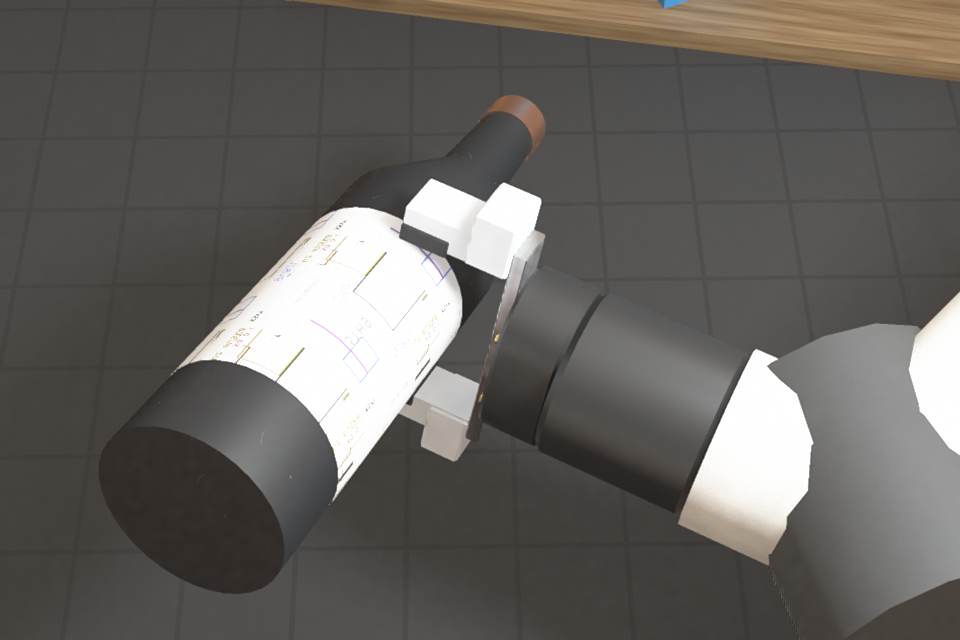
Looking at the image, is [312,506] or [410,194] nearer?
[312,506]

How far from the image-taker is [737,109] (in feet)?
3.06

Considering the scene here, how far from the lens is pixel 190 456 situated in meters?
0.54

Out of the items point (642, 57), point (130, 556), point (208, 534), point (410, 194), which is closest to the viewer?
point (208, 534)

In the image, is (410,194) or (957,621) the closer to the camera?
(957,621)

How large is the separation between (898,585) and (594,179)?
1.285 ft

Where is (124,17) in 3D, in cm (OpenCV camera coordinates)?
(-21.9, -18.6, 97.7)

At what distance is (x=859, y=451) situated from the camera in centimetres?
58.9

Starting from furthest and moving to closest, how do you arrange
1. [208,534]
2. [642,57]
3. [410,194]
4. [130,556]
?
1. [642,57]
2. [130,556]
3. [410,194]
4. [208,534]

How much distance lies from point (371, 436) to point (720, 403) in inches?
5.28

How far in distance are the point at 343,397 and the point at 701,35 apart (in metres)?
0.46

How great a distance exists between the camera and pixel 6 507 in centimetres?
78.0

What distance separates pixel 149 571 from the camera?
760 mm

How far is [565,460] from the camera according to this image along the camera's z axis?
0.64m

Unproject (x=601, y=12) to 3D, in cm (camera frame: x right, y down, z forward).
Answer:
(7.4, -18.6, 96.0)

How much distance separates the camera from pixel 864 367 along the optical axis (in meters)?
0.61

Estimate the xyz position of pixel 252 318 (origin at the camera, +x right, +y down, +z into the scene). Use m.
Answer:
(-0.085, -0.001, 0.590)

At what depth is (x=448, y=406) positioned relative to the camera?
68.1 cm

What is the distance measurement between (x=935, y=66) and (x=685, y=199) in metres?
0.18

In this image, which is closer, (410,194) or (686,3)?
(410,194)

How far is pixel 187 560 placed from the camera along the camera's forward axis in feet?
1.89

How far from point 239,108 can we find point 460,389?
0.32 meters

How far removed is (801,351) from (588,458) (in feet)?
0.31
